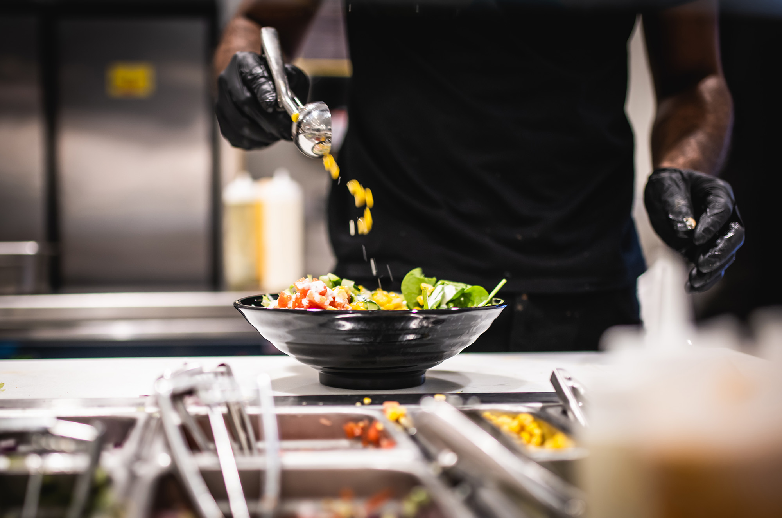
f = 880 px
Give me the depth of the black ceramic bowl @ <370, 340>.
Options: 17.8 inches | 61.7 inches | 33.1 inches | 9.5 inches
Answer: 33.1 inches
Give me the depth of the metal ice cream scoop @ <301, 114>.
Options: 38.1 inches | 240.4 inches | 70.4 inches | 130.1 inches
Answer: 38.1 inches
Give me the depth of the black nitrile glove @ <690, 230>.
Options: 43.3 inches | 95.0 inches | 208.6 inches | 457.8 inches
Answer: 43.3 inches
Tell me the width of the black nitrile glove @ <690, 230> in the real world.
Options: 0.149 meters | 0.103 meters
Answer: 0.103 meters
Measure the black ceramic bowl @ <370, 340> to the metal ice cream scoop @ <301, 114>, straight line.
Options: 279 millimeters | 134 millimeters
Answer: 279 millimeters
